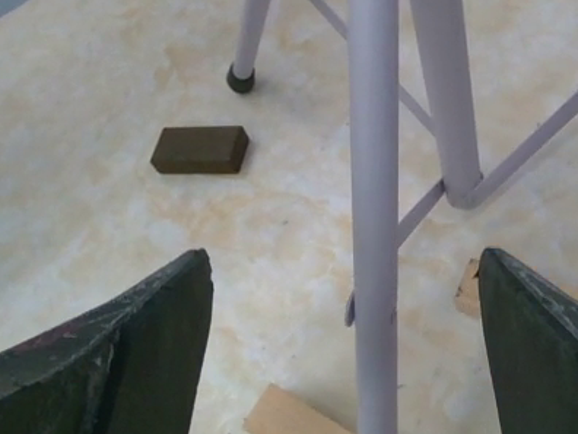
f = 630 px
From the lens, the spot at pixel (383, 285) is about 182 millimeters away.
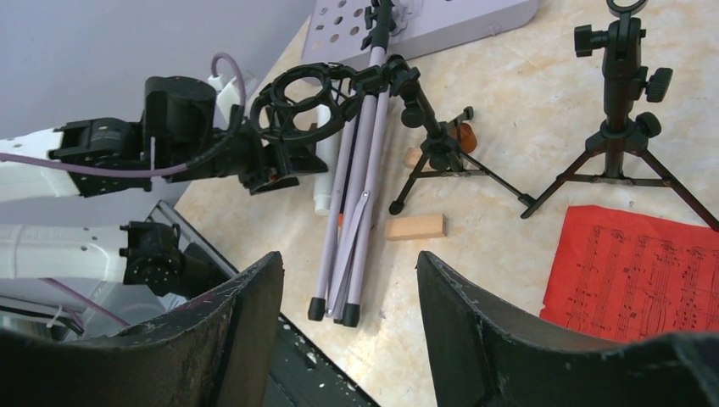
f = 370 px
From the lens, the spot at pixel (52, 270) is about 444 millimeters away.
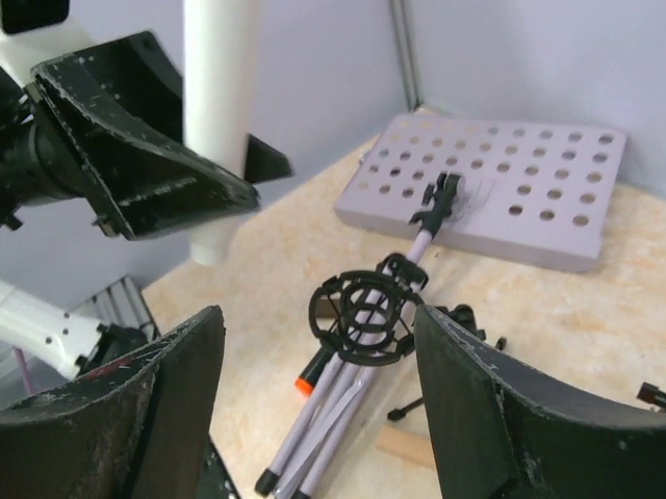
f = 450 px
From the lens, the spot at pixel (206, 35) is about 196 millimeters away.
